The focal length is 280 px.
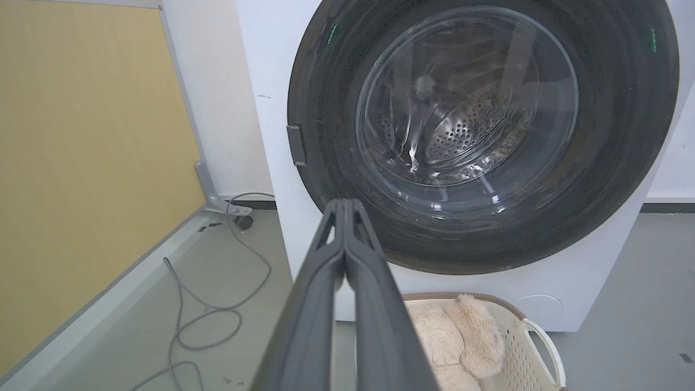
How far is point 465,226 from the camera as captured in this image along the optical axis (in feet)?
1.51

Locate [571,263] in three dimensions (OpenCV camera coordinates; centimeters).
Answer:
(40.7, 12.5, 48.9)

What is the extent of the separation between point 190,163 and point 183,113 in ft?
0.60

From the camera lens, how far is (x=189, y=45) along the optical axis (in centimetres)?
90.4

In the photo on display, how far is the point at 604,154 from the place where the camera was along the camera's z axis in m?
0.35

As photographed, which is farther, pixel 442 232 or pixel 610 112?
pixel 442 232

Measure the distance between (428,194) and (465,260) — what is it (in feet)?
0.42

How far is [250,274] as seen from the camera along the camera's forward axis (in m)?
0.88

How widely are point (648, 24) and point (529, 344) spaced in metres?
0.48

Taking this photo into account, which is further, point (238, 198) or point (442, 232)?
point (238, 198)

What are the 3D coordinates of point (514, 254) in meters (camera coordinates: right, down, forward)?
(0.270, 0.097, 0.444)

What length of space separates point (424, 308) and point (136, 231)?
0.86m

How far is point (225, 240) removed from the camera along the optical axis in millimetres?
1057

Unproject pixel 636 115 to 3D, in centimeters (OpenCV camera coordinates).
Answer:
(36.3, -10.0, 32.3)

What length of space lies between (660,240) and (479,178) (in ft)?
2.82

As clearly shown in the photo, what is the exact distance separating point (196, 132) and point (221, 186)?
0.812 feet

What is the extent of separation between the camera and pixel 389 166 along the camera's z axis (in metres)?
0.49

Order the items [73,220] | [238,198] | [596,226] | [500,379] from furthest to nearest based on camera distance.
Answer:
[238,198] → [73,220] → [500,379] → [596,226]

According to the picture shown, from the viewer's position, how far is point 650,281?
2.275ft

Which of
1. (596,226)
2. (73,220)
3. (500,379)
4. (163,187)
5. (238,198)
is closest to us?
(596,226)

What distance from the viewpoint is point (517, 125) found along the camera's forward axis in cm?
42.7

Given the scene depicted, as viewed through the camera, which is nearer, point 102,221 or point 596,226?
point 596,226

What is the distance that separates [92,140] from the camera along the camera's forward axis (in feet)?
2.28
